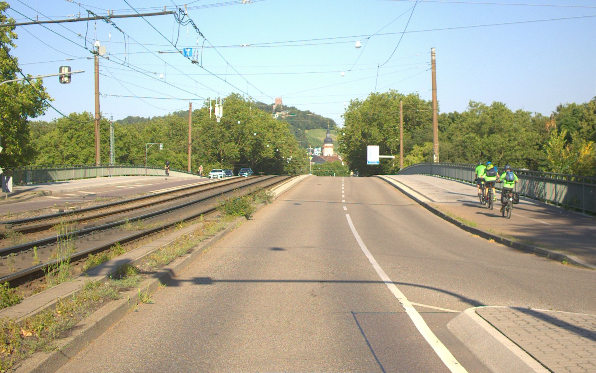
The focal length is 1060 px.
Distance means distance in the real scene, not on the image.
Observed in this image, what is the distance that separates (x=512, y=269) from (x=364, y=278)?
300cm

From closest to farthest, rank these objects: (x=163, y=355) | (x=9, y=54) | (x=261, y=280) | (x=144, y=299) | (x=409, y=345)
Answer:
(x=163, y=355) < (x=409, y=345) < (x=144, y=299) < (x=261, y=280) < (x=9, y=54)

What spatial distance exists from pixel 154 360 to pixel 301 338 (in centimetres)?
177

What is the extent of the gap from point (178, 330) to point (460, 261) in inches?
379

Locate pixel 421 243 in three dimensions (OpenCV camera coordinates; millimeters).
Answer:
(2816, 1362, 23918)

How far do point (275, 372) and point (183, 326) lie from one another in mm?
2648

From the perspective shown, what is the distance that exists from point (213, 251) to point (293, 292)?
6266 millimetres

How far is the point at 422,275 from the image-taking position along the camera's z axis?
16.5m

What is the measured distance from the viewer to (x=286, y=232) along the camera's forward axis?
2749cm

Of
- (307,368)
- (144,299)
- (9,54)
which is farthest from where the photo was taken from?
(9,54)

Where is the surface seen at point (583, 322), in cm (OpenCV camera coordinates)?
(275, 133, 1018)

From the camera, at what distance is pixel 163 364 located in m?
8.68

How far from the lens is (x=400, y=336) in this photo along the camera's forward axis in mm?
10301

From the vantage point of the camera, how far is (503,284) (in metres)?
15.2

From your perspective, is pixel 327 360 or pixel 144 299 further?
pixel 144 299

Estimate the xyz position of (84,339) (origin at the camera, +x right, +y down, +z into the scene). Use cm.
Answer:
(-179, 132, 900)

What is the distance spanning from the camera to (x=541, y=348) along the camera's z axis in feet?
28.7

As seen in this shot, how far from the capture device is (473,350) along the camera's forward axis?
9460 mm

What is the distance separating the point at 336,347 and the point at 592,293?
5826 mm

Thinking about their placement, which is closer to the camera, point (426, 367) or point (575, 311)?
point (426, 367)

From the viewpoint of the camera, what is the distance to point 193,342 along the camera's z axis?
993 cm

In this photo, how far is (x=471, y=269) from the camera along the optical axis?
17.7m

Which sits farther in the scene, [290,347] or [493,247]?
[493,247]
